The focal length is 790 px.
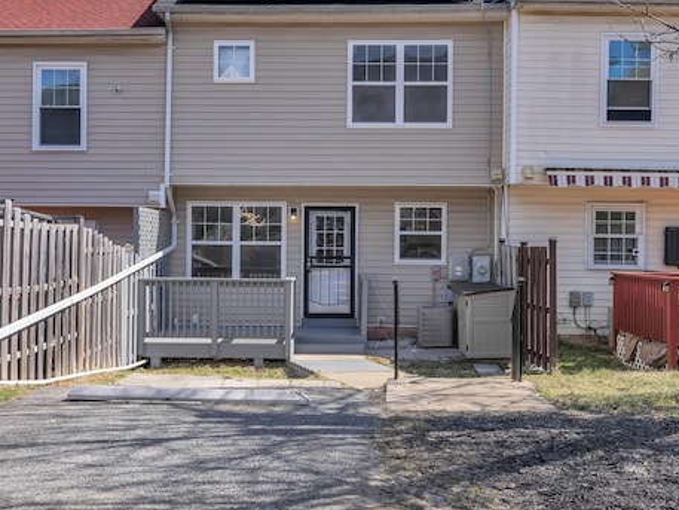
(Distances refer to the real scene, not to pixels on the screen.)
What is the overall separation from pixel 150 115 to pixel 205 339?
14.2 ft

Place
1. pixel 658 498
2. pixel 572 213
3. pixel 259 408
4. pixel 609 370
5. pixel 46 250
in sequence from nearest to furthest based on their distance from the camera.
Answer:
pixel 658 498 → pixel 259 408 → pixel 46 250 → pixel 609 370 → pixel 572 213

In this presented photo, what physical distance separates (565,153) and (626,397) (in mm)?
6244

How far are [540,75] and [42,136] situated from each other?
843 centimetres

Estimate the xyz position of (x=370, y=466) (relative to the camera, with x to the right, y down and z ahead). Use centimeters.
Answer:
(19, 131, 497)

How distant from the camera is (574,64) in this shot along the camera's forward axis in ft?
42.7

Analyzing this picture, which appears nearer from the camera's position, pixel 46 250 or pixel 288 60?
pixel 46 250

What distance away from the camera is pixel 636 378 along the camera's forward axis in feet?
30.9

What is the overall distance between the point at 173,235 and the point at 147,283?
250 centimetres

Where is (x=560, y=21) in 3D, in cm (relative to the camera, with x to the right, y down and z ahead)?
(358, -377, 1294)

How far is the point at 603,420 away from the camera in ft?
21.1

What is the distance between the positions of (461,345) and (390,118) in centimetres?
400

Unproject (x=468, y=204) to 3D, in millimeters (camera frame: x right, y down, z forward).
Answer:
(2264, -888, 14031)

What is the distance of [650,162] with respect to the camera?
43.0 feet

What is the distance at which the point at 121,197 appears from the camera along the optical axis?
44.2 feet

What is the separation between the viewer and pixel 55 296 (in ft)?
28.6

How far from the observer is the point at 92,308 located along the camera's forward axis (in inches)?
379

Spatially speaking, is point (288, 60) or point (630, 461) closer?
point (630, 461)

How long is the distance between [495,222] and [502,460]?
29.2 feet

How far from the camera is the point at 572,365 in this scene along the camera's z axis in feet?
36.4

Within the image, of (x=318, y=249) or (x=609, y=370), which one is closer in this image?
(x=609, y=370)

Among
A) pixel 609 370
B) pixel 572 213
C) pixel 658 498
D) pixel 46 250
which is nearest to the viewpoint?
pixel 658 498

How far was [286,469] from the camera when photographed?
484cm
